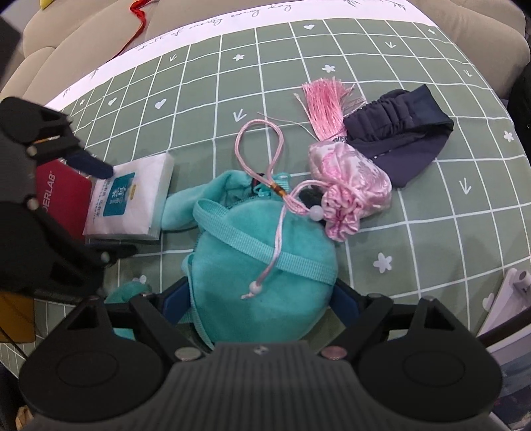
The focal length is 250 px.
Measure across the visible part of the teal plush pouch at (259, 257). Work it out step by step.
True span ≈ 8.9 cm
Edge pixels: (186, 263), (335, 251)
Span in the image = √((335 - 186)² + (263 - 251)²) = 149 px
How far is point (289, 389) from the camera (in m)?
0.05
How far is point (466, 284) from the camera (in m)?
0.13
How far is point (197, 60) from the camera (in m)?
0.26
